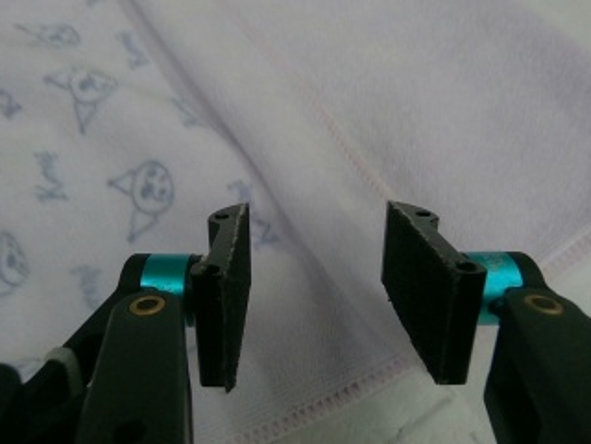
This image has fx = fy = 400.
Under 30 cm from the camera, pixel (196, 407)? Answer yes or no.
Yes.
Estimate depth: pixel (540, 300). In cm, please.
7.1 cm.
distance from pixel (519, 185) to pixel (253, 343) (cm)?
10.9 cm.
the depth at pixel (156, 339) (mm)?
59 mm.
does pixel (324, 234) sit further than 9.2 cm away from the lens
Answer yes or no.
Yes.
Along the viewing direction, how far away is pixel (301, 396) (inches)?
4.1 in.
